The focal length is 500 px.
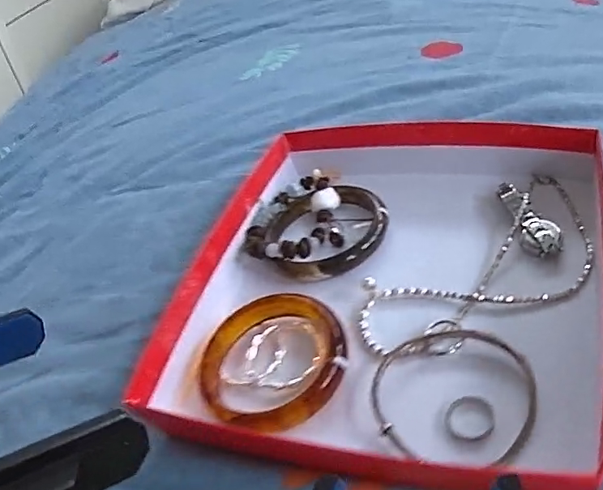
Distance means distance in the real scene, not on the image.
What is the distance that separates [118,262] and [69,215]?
14.6 cm

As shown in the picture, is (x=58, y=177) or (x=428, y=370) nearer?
(x=428, y=370)

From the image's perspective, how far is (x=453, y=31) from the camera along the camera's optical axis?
1.709 feet

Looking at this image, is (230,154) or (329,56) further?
(329,56)

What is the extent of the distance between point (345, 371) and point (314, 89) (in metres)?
0.32

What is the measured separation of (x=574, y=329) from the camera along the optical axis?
7.81 inches

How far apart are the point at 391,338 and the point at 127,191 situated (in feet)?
0.98

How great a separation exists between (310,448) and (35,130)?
0.80 metres

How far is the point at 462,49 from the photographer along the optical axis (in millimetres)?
470

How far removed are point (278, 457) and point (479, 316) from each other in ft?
0.37

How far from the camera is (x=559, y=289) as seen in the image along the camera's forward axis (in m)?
0.22

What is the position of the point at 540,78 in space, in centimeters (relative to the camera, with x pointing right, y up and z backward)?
(19.2, 15.3, -37.7)

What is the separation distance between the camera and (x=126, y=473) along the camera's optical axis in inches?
4.57

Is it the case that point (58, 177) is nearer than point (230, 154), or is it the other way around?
point (230, 154)

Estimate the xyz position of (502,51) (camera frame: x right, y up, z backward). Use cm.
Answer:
(18.5, 20.3, -44.4)

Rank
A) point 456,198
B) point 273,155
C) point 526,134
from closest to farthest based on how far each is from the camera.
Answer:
1. point 526,134
2. point 456,198
3. point 273,155

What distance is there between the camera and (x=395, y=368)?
0.715 feet

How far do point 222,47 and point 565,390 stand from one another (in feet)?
2.17

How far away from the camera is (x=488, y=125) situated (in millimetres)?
273

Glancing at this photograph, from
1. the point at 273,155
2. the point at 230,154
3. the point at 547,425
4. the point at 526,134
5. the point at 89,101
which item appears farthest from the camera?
the point at 89,101

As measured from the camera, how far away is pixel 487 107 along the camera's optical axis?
35.6 cm

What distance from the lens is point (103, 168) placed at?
19.26 inches

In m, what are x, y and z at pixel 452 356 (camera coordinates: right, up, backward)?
(0.067, -0.050, -0.212)
